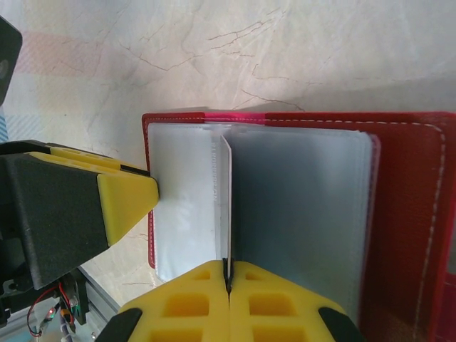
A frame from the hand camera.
The in-plane displacement between the gripper axis and the red cover at (414,211) amounts to 2 inches to the right and 1 inch up.
Relative to the camera, the red cover at (414,211) sits at a depth of 3 inches.
